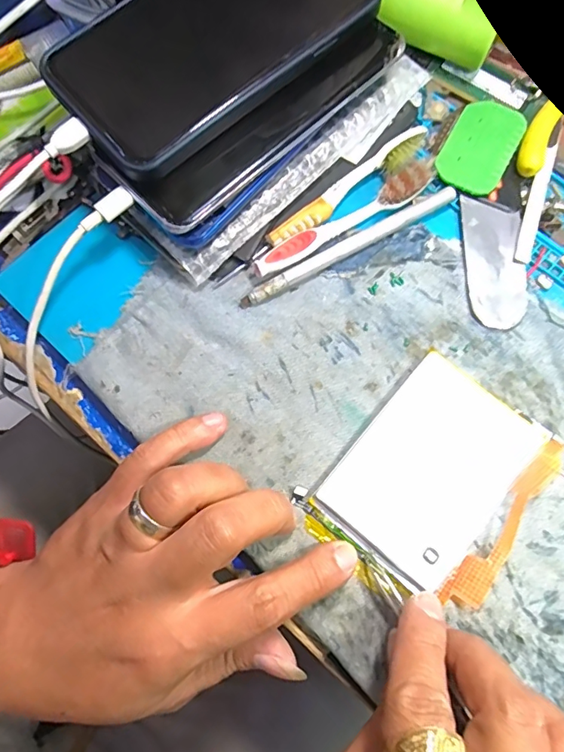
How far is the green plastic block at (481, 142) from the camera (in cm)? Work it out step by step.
Opposite edges: (502, 104), (457, 189)
True span parallel to the image plane ~ 5.2 cm
Span in the image = sqrt((502 - 457)**2 + (189 - 104)**2) = 96 px
Focal length ~ 470 px
Distance from the camera = focal length * true span / span in the image = 470 * 5.2 / 96 = 25.5 cm
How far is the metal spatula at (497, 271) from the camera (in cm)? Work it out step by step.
Opposite edges: (488, 202), (499, 330)
True span parallel to the image plane ~ 6.6 cm
Span in the image = sqrt((499 - 488)**2 + (330 - 202)**2) = 128 px
Distance from the camera = focal length * true span / span in the image = 470 * 6.6 / 128 = 24.2 cm
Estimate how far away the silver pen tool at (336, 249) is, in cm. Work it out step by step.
Opposite edges: (240, 305), (454, 189)
True span parallel to the image plane ~ 12.6 cm
Span in the image = sqrt((454 - 240)**2 + (305 - 189)**2) = 243 px
Distance from the camera = focal length * true span / span in the image = 470 * 12.6 / 243 = 24.4 cm
